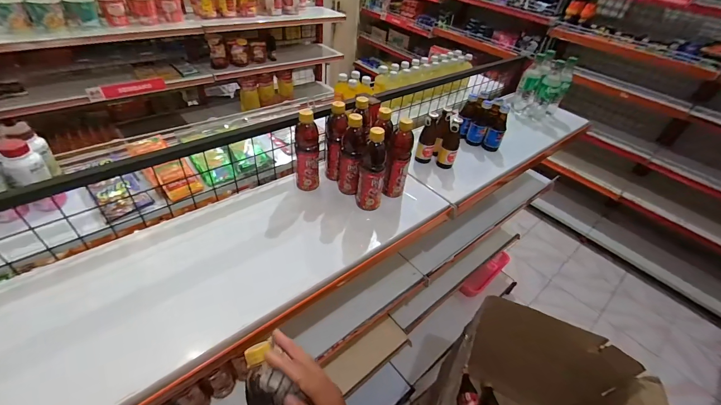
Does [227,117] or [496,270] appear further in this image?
[496,270]

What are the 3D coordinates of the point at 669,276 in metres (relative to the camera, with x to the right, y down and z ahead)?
(1.761, 0.421, 1.823)

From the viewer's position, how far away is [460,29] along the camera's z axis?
2.34m

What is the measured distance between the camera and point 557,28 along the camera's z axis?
1838 millimetres

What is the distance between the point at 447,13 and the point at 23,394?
2785 millimetres

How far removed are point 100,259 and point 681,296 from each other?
8.502 feet

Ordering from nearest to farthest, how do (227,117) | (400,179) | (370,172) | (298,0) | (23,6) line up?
1. (370,172)
2. (400,179)
3. (227,117)
4. (23,6)
5. (298,0)

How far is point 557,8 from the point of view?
6.024 feet

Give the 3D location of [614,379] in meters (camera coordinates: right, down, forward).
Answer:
(0.608, 0.424, 0.767)

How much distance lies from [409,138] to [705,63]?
4.658 feet

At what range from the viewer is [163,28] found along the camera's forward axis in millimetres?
1516

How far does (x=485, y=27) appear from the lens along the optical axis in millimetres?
2157

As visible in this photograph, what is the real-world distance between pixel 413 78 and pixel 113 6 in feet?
4.51

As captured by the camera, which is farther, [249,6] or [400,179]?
[249,6]

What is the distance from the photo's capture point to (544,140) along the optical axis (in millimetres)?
1113

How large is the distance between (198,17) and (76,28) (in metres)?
0.53

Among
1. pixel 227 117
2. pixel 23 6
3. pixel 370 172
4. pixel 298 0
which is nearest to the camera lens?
pixel 370 172

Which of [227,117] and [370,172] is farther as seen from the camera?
[227,117]

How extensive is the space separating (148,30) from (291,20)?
0.73m

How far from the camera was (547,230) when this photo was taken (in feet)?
6.97

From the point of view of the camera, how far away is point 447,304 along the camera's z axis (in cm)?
162.3

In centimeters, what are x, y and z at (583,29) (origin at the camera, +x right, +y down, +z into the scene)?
(122.9, -95.5, 176.3)

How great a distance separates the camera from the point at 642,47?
5.054 ft
